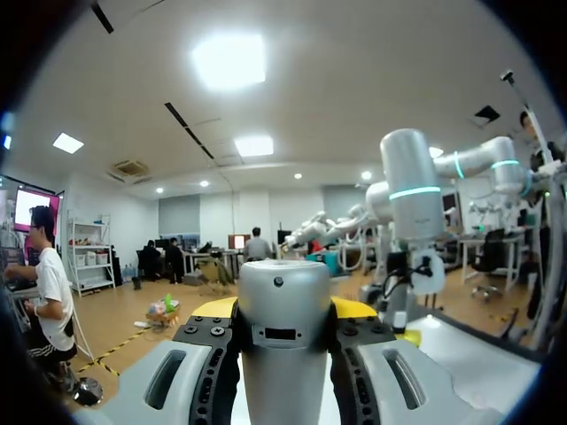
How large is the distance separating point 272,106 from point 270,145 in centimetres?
102.4

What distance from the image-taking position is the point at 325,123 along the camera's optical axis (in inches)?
96.86

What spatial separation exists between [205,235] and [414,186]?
16.631ft

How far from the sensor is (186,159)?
3077mm

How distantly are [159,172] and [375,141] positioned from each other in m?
4.410

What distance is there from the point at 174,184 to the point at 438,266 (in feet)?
16.197

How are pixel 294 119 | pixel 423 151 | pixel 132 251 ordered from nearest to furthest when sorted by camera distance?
1. pixel 423 151
2. pixel 294 119
3. pixel 132 251

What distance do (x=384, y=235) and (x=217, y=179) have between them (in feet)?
12.123

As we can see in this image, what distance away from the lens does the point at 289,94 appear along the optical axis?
5.950 feet

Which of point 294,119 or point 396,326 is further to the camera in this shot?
point 294,119

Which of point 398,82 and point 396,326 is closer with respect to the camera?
point 396,326

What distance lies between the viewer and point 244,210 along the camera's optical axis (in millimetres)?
4756

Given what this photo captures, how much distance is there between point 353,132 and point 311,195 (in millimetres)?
2354

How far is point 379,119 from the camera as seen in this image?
2.231 metres

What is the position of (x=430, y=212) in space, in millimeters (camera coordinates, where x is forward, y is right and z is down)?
(228, 218, -11)

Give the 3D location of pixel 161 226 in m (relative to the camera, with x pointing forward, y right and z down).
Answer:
(4.587, -3.690, 0.209)

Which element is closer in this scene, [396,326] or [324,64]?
[396,326]

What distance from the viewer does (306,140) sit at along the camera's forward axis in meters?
2.947

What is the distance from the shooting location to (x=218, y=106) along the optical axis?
1.858 meters

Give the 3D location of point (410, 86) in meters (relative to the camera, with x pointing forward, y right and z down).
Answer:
(1.418, 1.429, -1.553)

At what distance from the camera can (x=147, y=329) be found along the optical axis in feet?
4.822

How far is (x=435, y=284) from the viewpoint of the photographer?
0.221 metres

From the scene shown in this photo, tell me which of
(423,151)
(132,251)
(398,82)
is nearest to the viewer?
(423,151)
